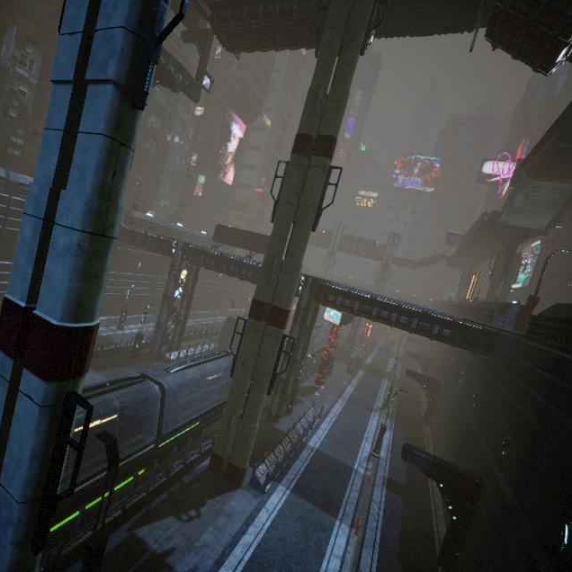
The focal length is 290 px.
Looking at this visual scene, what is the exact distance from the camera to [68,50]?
18.2ft

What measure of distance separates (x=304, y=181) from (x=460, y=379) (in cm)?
2127

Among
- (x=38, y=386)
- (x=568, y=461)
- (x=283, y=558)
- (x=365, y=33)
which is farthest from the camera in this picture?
(x=365, y=33)

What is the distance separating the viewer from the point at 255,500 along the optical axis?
50.0ft

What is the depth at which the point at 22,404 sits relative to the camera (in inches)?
222

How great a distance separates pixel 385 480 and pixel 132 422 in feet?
55.2

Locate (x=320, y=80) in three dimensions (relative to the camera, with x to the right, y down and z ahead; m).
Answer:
(1.77, -10.54, 14.77)

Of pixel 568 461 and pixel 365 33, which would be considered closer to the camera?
pixel 568 461

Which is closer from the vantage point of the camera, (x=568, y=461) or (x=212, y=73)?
(x=568, y=461)

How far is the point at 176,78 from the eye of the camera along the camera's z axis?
79.3 feet

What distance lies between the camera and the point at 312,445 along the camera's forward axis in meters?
21.4

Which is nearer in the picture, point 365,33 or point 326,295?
point 365,33

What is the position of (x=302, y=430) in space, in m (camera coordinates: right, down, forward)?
(1.22, 10.70, 21.31)

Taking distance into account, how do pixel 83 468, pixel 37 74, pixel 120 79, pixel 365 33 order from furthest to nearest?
pixel 37 74 → pixel 365 33 → pixel 83 468 → pixel 120 79

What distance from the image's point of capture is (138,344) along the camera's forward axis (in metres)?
27.5

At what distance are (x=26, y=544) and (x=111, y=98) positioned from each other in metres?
8.87

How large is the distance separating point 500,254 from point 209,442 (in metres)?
38.3

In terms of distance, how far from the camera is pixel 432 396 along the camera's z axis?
3034cm

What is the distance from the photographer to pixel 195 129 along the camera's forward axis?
59651 millimetres

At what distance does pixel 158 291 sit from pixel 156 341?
661 inches

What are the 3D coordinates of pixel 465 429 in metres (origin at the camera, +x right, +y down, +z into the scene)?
(11.57, 9.27, 18.58)

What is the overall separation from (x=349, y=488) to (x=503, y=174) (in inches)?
3323

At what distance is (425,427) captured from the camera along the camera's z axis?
29.9m
